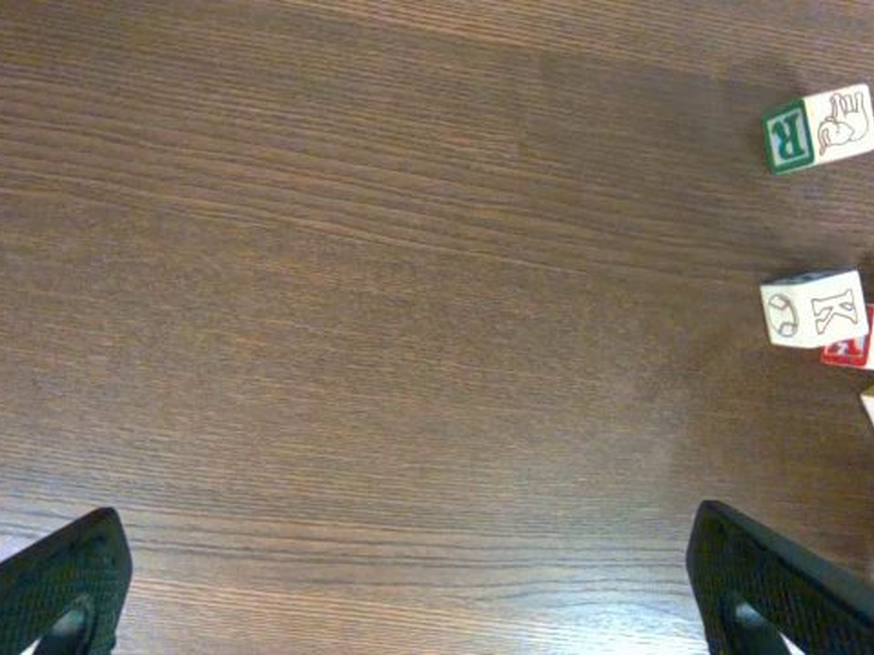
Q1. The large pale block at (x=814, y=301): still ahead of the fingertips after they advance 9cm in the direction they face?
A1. yes

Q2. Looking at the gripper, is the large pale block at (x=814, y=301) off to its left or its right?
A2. right

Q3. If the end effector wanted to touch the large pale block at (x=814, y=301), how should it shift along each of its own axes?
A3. right 18.5cm, down 3.5cm, forward 17.7cm

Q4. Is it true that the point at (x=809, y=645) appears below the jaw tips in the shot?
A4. yes

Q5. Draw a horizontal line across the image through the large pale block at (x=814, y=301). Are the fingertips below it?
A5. yes

